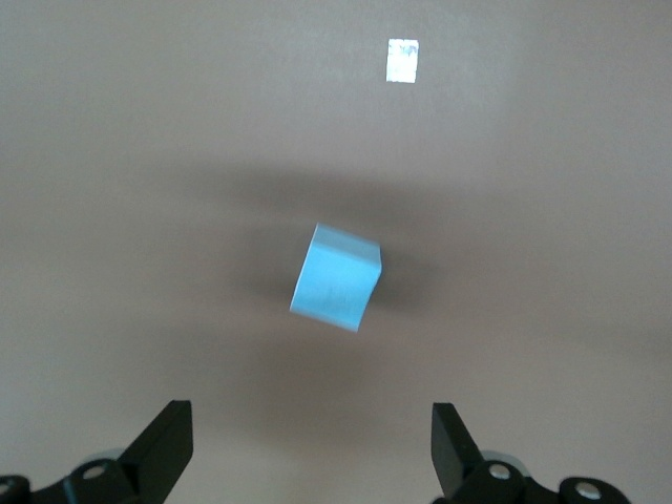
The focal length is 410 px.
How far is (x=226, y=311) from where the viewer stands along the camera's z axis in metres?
0.412

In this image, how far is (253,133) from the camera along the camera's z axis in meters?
0.350

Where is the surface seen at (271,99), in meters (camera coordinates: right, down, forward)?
(-0.057, -0.132, 0.339)

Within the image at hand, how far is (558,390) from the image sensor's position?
17.05 inches

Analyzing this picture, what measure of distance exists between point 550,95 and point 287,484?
0.500 meters

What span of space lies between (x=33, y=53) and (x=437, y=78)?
1.091ft

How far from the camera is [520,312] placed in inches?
15.83

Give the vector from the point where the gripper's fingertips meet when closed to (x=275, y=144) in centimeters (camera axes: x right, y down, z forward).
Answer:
(-4.5, -16.0, 18.9)

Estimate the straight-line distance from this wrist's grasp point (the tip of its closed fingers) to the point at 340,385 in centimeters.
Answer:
28.6

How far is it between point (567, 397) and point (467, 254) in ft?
0.675

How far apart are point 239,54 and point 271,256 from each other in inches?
6.94

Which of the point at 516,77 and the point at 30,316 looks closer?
the point at 516,77

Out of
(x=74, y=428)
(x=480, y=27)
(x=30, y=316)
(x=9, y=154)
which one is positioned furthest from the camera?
(x=74, y=428)

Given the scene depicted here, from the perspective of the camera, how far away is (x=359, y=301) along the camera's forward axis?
1.123 feet

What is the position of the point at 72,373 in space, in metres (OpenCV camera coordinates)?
(-0.294, 0.129, 0.444)

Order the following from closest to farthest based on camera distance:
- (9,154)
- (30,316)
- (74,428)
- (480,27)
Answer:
(480,27) < (9,154) < (30,316) < (74,428)

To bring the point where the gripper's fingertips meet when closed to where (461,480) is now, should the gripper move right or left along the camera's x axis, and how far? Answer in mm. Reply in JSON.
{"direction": "right", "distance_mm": 45}

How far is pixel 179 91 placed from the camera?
34.0 cm

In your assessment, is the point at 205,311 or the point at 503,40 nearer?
the point at 503,40

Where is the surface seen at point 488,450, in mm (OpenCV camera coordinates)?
(171, 223, 463)

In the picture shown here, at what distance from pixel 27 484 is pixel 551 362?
442 mm

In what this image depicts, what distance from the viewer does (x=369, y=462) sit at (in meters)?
0.476

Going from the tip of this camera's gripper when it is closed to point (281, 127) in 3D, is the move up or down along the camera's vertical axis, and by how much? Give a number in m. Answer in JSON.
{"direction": "up", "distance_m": 0.173}

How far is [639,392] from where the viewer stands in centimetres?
43.1

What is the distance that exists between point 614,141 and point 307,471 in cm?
47.0

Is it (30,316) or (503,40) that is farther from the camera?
(30,316)

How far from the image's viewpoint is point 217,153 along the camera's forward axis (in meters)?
0.357
